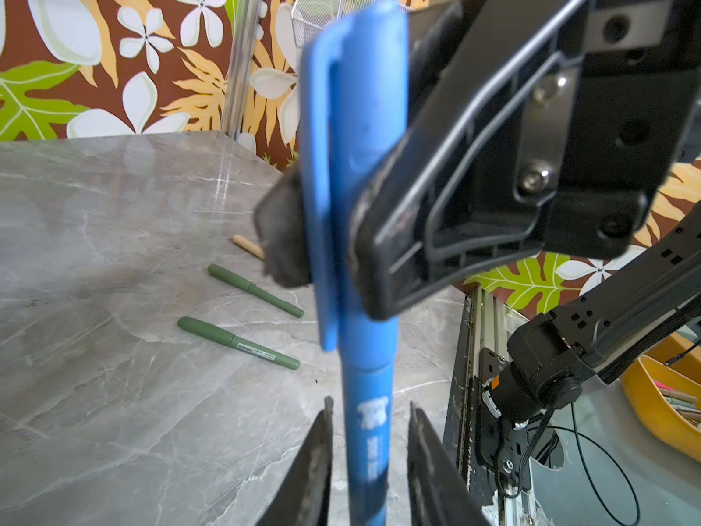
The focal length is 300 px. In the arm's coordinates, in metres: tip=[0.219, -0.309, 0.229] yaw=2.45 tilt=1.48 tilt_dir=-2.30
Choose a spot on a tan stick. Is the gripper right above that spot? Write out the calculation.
Tan stick: at (238, 239)
Going straight down, the gripper lands at: (367, 430)
Error right in the image ≈ -0.130 m
Error up in the image ≈ 0.350 m
Image right, in the arm's axes = (cos(yaw), sin(yaw)) = (cos(2.45), sin(2.45)) = (-0.770, 0.638)
Image up, in the arm's axes = (-sin(yaw), cos(yaw)) = (-0.638, -0.770)
Move = error right × image right + error up × image up = -0.130 × (-0.770, 0.638) + 0.350 × (-0.638, -0.770) = (-0.123, -0.352) m
Target = tip + move = (0.219, -0.309) + (-0.123, -0.352) = (0.096, -0.661) m
Length of the move = √((-0.123)² + (-0.352)²) = 0.373 m
Lined up (within 0.02 m)? 0.373 ≥ 0.02, so no
